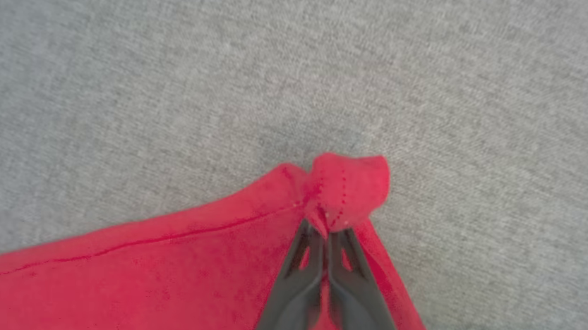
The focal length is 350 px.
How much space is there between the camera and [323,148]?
4.46 inches

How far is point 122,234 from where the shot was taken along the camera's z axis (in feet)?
0.390

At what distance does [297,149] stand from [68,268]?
0.296 ft

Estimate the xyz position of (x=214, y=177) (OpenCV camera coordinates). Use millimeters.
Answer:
(-27, 4, 117)

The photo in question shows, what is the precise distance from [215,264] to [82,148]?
0.203 ft

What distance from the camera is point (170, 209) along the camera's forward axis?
119 millimetres

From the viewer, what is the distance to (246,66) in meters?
0.117

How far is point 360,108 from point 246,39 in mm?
44

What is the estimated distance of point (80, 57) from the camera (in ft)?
0.405

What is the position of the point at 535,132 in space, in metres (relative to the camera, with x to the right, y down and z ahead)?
(0.078, -0.010, 0.107)

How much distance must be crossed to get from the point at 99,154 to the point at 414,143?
107mm

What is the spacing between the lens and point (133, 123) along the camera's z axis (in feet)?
0.396

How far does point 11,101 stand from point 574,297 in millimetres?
205

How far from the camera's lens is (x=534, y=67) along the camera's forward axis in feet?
0.355

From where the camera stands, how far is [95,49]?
0.403 feet

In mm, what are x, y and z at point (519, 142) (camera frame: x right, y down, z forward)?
(73, -7, 108)

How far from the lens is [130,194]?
0.121 metres

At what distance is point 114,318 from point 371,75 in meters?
0.120
